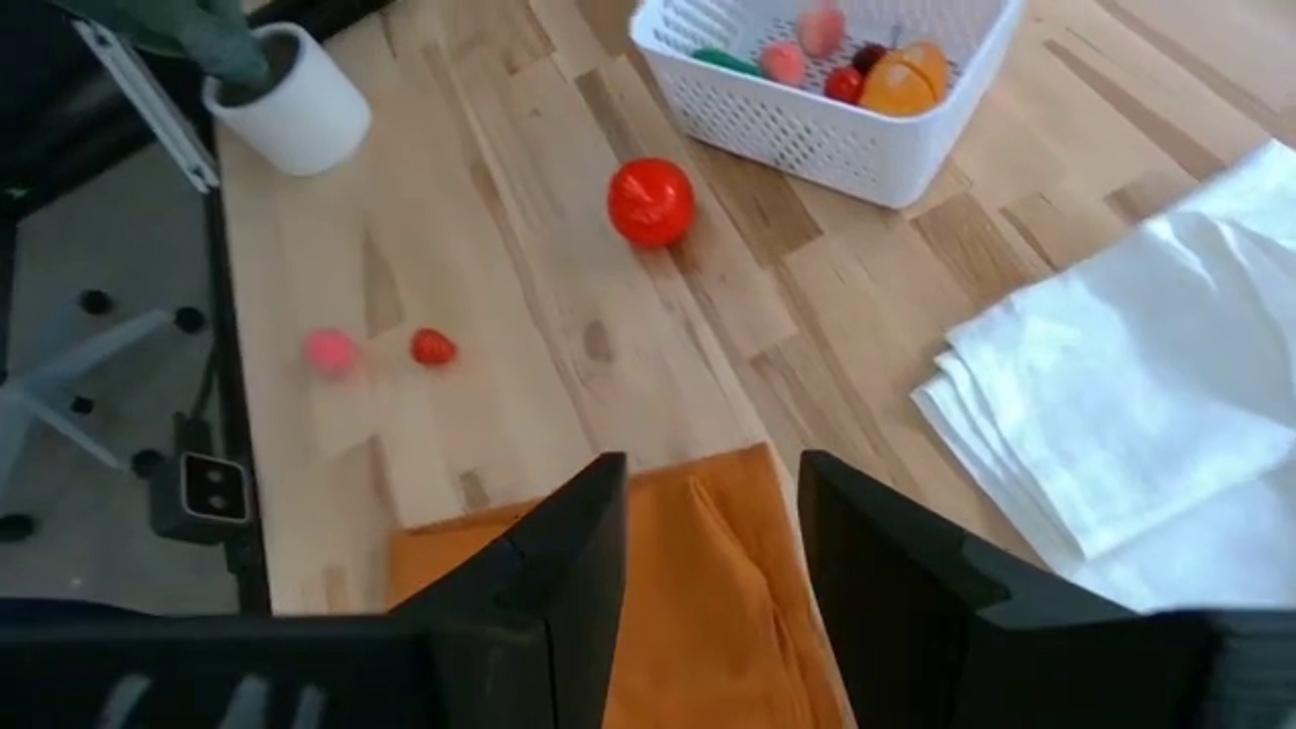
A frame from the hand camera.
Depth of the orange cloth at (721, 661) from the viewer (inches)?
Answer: 12.3 in.
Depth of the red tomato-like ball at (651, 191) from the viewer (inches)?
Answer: 15.5 in.
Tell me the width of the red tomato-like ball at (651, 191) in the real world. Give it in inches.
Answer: 2.0 in.
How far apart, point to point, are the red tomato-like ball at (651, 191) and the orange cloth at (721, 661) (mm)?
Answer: 261 mm.
